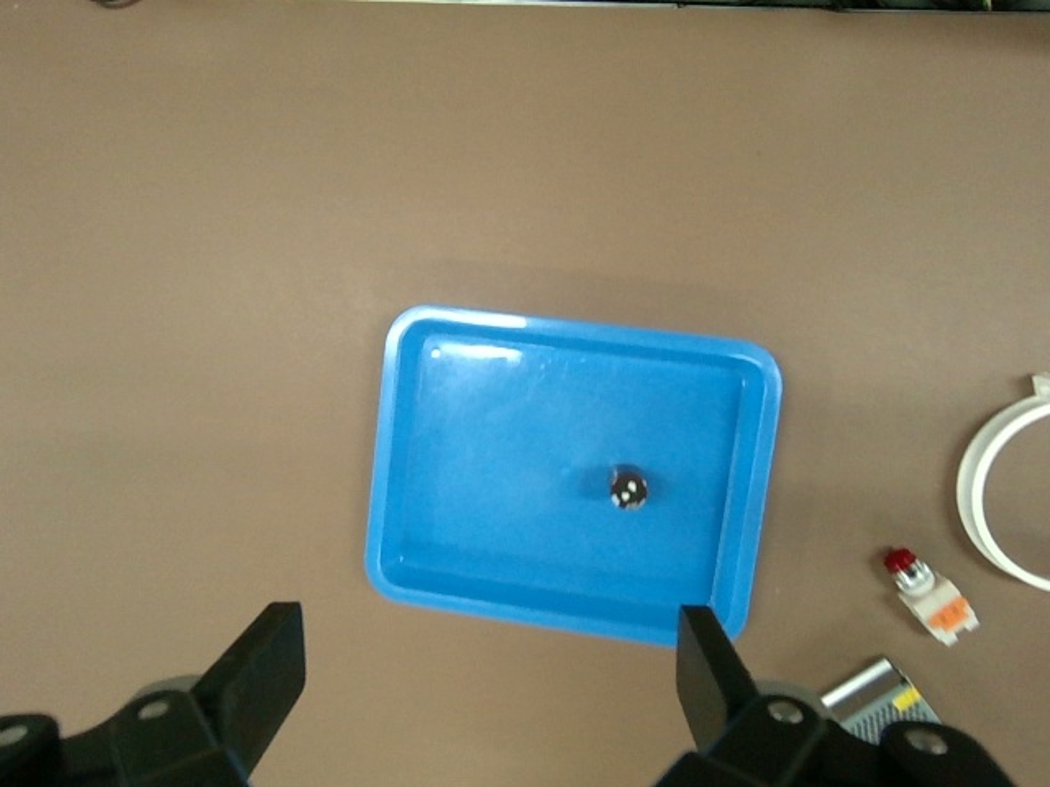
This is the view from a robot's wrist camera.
width of the blue tray - 0.334 meters.
measured depth of the red cap - 0.531 meters.
Euclidean the red cap at column 898, row 558–the blue tray at column 512, row 413 - 0.350 meters.
